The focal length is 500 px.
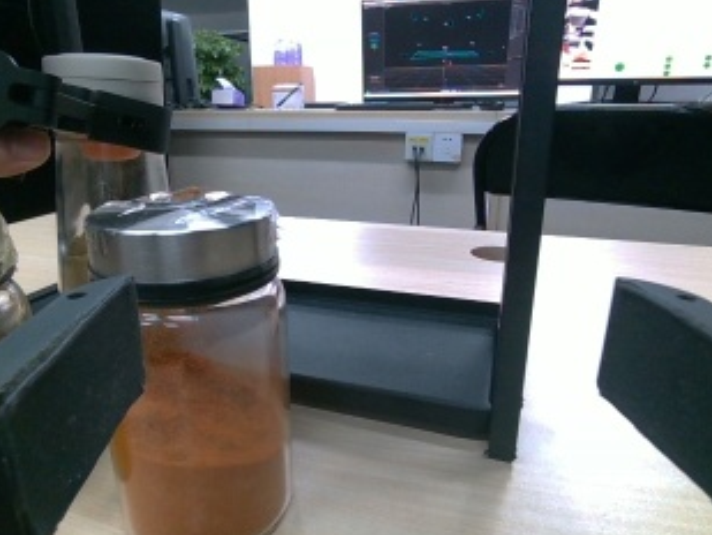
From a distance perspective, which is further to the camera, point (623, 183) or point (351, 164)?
point (351, 164)

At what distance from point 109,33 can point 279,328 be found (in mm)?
1436

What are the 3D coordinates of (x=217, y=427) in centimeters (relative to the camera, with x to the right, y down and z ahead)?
(-4.7, 5.4, 16.7)

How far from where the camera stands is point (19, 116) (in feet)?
0.60

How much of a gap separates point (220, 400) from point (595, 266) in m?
0.45

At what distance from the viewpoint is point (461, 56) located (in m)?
1.87

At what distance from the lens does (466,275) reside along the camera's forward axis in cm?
49.5

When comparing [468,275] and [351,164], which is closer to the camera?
[468,275]

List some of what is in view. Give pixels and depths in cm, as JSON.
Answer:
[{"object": "orange-powder jar", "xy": [199, 439], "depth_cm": 16.5}, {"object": "rack post", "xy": [524, 220], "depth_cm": 20.4}]

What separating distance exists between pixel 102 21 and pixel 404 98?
110.5 centimetres

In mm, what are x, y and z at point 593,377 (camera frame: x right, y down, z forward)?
(143, 66, 313)

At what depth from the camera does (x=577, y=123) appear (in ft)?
3.15

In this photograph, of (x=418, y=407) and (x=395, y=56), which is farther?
(x=395, y=56)

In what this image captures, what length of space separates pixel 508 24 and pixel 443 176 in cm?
61.6

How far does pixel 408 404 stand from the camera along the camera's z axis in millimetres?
256

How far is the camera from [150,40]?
1428mm

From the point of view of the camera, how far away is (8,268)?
0.17 m

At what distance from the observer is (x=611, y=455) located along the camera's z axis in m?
0.24
